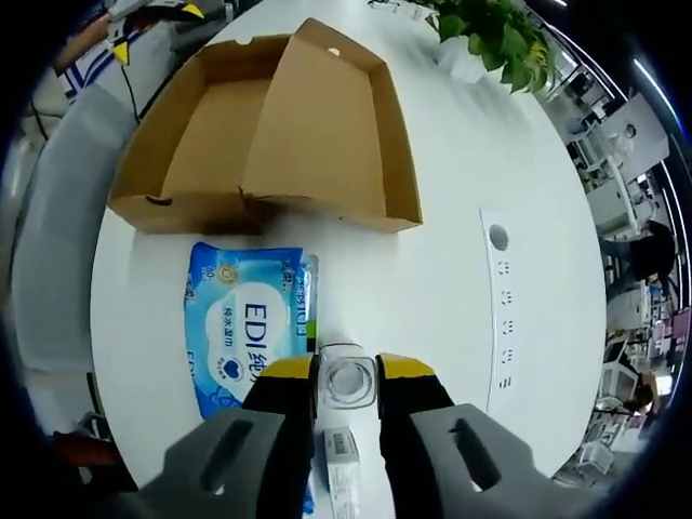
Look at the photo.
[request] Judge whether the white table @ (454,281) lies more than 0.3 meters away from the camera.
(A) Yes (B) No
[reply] (B) No
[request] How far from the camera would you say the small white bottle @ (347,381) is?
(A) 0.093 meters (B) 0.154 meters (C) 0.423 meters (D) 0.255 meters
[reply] (A) 0.093 meters
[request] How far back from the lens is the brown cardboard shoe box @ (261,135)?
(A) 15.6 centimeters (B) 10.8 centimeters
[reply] (A) 15.6 centimeters
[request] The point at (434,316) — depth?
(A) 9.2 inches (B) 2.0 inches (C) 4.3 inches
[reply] (A) 9.2 inches
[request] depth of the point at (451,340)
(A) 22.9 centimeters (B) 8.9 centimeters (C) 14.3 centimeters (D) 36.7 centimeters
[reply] (A) 22.9 centimeters
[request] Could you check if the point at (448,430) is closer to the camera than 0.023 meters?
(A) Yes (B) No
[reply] (B) No
